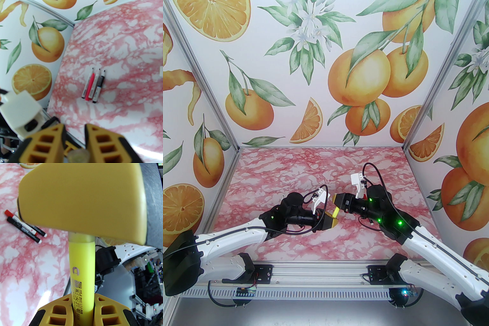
Work out how far the pen at [81, 266] is from the camera's viewpoint. Give it in cm.
Answer: 5
Does the spot at pixel [35, 265] appear closer to the camera than the spot at pixel [105, 303] in this picture? (yes/no)
Answer: No.
What's the distance to the spot at pixel [5, 214] from the camera position in cm?
Answer: 27
whats closer to the camera the spot at pixel [4, 241] or the spot at pixel [67, 260]
Answer: spot at pixel [4, 241]
What's the z-distance of the spot at pixel [138, 271] from the camera in cm?
Answer: 283
Please report the distance between the lens and the spot at pixel [31, 268]. Give it in cm.
Answer: 27
Now find how far the spot at pixel [105, 303] is from the pen at [81, 266]. Give it in cm.
Answer: 4
